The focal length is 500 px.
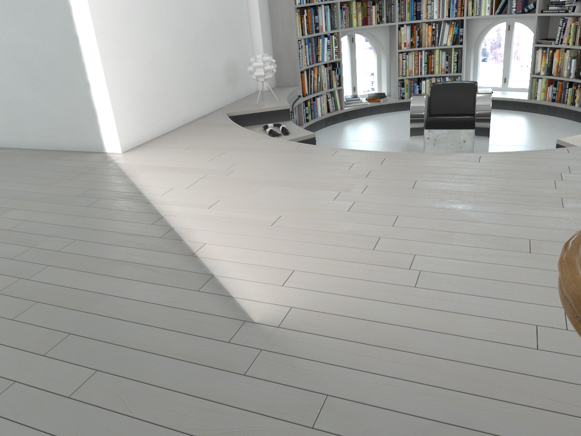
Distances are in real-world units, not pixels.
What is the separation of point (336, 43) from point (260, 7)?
4.36ft

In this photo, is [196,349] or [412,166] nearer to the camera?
[196,349]

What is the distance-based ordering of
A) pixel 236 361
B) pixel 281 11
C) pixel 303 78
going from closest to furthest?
pixel 236 361
pixel 281 11
pixel 303 78

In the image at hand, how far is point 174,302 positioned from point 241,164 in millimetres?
1763

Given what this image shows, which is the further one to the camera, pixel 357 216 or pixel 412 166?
pixel 412 166

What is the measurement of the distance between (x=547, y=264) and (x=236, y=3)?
15.7 feet

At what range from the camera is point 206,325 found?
6.24 ft

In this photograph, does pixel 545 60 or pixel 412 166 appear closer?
pixel 412 166

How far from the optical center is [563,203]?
2.60 meters

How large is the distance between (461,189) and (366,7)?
16.2 ft

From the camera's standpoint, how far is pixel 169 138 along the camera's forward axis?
4.58 meters

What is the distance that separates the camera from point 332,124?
7242 mm

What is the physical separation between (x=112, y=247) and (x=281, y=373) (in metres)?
1.35

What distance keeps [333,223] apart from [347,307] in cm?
75

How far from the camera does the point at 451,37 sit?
745 centimetres

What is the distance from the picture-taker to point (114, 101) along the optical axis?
4.13 meters

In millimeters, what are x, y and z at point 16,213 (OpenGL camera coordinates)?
(-1719, -68, -3158)

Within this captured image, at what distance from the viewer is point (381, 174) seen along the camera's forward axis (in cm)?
323

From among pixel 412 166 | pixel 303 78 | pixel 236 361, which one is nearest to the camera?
pixel 236 361

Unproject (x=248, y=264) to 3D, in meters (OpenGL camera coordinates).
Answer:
(-0.19, -0.28, -2.30)

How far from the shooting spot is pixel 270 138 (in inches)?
168

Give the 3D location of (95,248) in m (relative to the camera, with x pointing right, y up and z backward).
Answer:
(-1.00, -0.24, -2.59)

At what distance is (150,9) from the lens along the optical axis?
445 centimetres
